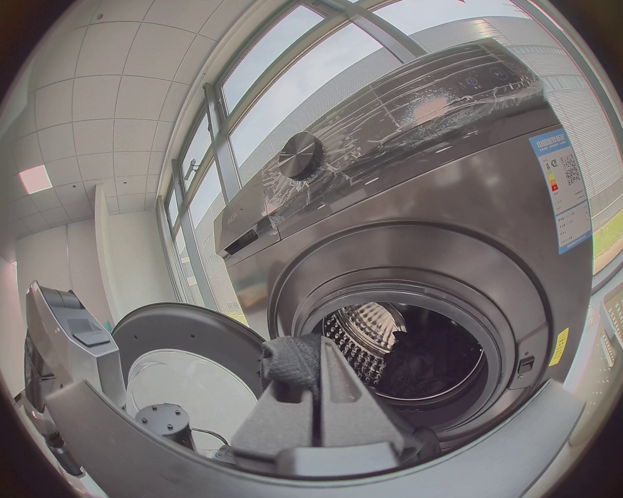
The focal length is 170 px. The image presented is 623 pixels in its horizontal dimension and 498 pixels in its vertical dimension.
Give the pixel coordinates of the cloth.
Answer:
[292, 357]

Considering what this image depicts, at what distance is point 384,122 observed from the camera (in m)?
0.13

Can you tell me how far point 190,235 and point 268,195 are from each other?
2.59 metres

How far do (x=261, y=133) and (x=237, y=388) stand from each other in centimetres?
149.6

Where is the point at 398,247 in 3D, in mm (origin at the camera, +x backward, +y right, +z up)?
(-161, 87, 0)

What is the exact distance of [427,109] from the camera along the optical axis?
103 millimetres

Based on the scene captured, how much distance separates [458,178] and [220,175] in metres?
1.55

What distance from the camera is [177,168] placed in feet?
7.23

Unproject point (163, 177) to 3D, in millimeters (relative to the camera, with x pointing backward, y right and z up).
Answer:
(-2390, -2819, 1332)

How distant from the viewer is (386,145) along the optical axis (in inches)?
5.18

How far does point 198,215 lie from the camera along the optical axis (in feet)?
6.63

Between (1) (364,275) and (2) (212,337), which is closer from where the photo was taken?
(1) (364,275)

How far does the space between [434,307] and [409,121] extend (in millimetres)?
181

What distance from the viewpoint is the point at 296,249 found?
227 mm

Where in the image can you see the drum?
(363,321)

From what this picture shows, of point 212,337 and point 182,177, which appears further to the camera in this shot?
point 182,177

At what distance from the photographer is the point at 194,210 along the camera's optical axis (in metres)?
2.11

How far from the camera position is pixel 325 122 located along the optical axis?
171 mm

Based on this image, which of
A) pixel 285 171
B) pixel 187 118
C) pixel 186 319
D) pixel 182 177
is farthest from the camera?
pixel 182 177
